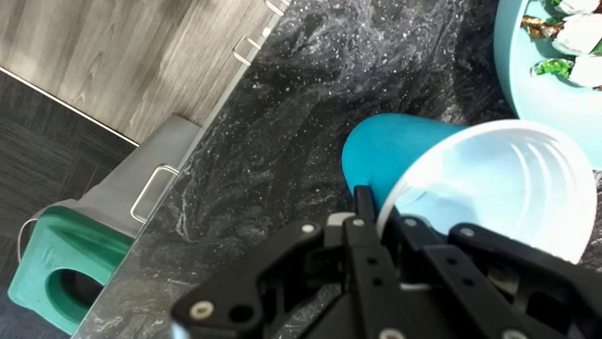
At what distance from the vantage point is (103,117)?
3.961 feet

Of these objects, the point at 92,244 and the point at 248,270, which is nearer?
the point at 248,270

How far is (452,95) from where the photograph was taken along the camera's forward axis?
24.7 centimetres

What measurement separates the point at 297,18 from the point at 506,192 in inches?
6.27

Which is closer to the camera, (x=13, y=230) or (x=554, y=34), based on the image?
(x=554, y=34)

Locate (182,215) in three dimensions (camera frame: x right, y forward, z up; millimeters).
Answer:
(-108, 307, -40)

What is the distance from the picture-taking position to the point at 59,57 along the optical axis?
1.100 metres

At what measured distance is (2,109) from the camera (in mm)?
1193

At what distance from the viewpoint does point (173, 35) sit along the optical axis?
3.461 ft

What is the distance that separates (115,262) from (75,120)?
32.65 inches

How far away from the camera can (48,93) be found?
1.160 meters

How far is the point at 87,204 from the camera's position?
0.676 metres

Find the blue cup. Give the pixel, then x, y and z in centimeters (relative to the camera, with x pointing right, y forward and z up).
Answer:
(470, 179), at (9.4, 19.4, -0.5)

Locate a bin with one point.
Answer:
(71, 245)

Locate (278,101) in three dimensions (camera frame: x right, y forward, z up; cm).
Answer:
(-1.9, 24.9, 4.9)

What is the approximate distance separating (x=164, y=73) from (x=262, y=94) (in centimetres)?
100.4

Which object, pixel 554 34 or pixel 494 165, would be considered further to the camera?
pixel 554 34

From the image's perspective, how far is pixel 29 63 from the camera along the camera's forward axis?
1113 millimetres

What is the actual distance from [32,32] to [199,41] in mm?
511
